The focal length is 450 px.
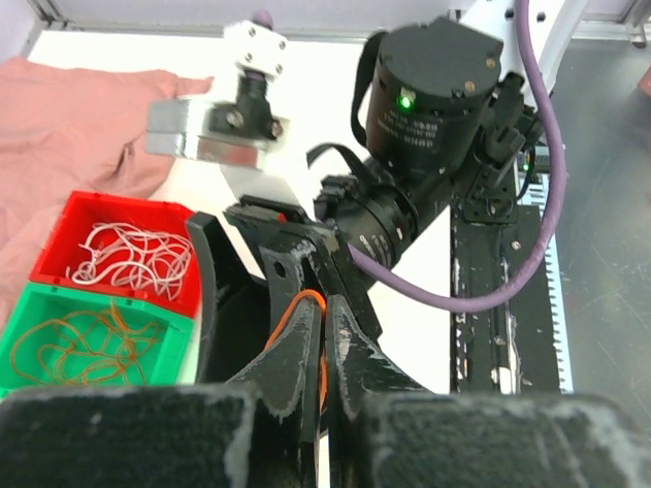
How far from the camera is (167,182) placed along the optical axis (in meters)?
0.628

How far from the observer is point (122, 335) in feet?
1.706

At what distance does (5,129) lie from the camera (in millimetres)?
651

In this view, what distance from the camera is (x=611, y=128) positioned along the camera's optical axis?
63.8 cm

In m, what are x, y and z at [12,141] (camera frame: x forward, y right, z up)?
(0.635, -0.446, 0.146)

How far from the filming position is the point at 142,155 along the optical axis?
2.003ft

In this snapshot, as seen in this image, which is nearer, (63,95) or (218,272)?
(218,272)

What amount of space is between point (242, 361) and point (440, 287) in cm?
35.8

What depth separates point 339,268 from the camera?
0.191m

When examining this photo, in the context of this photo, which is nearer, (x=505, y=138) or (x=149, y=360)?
(x=505, y=138)

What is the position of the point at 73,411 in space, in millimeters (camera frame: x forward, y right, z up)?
(33, -19, -12)

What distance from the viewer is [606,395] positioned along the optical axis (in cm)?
48.3

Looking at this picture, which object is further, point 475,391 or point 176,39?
point 176,39

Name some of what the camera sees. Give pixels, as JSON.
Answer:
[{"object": "orange cable", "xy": [290, 310]}]

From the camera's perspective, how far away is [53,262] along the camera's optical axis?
1.670 ft

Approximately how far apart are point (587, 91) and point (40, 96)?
2.737 feet

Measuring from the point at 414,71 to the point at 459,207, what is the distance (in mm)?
421

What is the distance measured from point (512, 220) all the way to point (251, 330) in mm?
442
